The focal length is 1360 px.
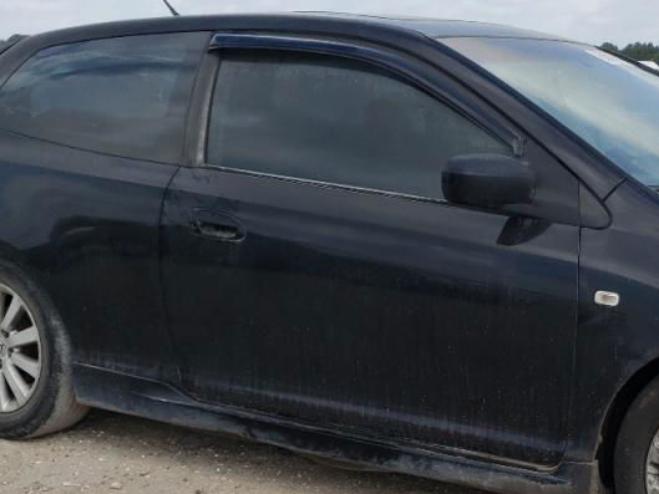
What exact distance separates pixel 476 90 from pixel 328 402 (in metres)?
1.10

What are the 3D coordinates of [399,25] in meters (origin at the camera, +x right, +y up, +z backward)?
(0.23, 0.72, -4.51)

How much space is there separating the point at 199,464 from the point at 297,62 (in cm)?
156

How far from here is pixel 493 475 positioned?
405 cm

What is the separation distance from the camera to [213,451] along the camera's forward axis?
17.3ft

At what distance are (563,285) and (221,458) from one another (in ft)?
6.02

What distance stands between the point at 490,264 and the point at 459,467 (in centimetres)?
65

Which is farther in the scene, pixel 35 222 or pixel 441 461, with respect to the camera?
pixel 35 222

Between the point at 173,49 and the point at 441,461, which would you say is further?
the point at 173,49

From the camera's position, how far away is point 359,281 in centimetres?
424

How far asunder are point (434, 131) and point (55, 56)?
1.81 m

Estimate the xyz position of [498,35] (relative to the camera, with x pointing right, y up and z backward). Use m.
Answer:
(0.58, 0.73, -4.70)

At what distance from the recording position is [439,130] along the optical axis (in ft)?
13.8

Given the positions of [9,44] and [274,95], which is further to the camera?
[9,44]

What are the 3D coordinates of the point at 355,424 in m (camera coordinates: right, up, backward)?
(0.08, -0.57, -4.34)

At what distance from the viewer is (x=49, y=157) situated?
16.9ft

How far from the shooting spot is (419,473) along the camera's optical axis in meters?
4.20

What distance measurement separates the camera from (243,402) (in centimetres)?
462

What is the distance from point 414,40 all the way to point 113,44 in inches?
52.4

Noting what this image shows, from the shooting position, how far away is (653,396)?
3715 millimetres

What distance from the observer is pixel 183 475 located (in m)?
4.99
